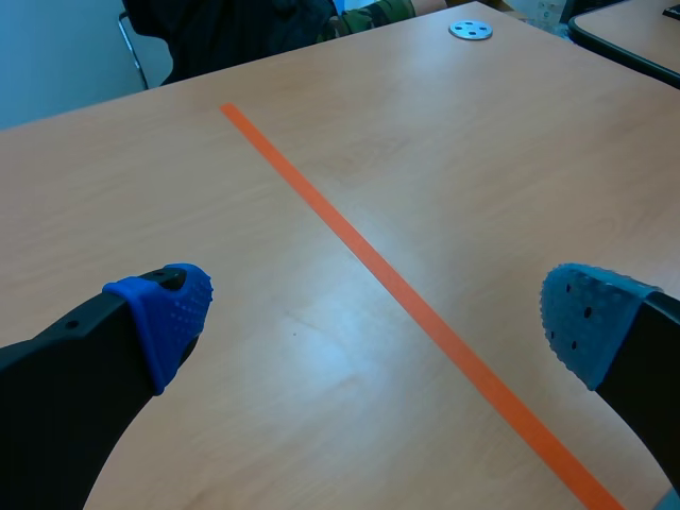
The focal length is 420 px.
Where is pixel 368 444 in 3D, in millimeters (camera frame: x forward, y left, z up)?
(282, -17, -123)

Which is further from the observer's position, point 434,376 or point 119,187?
point 119,187

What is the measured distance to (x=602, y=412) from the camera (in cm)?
30.0

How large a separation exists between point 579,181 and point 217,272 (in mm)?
392

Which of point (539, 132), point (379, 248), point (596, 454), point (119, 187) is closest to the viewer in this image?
point (596, 454)

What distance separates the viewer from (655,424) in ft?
0.262

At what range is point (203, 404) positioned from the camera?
29.4 cm

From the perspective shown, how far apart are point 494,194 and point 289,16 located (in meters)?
0.557

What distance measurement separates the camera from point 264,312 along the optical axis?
342 millimetres

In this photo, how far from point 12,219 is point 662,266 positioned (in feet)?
2.014

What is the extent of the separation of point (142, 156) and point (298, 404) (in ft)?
1.075

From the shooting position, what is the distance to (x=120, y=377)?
82mm

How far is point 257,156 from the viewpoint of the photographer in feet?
1.512

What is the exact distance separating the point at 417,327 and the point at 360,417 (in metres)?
0.086

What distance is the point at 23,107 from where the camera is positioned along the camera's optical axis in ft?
3.031

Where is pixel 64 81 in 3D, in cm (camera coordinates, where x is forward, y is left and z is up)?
(92.8, 62.7, 41.1)

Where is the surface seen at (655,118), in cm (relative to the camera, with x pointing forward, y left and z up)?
(53.0, -40.0, 18.7)

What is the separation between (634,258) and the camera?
1.277 ft

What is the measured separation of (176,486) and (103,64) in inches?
39.76

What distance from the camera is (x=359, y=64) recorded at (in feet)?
1.932

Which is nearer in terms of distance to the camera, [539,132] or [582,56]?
[539,132]

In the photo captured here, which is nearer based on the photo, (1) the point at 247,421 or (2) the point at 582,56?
(1) the point at 247,421

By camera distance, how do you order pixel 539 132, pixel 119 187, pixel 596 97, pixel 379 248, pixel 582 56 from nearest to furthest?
1. pixel 379 248
2. pixel 119 187
3. pixel 539 132
4. pixel 596 97
5. pixel 582 56
